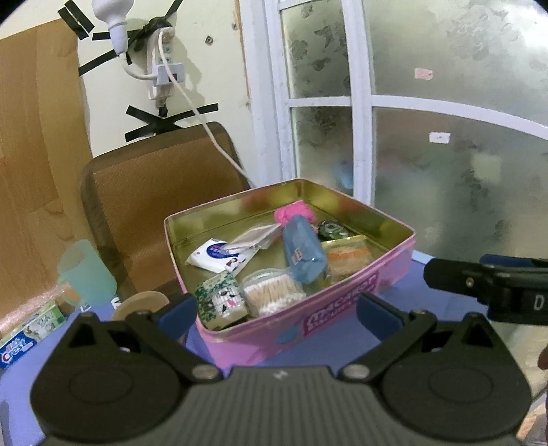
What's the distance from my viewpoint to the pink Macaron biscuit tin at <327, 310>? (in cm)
About 23.7 centimeters
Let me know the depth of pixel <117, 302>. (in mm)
About 332 millimeters
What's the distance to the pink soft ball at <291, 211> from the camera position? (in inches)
About 14.9 inches
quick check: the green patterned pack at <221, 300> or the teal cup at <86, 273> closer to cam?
The green patterned pack
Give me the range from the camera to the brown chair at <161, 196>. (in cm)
About 42.6 centimeters
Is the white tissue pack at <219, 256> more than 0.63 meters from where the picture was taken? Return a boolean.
False
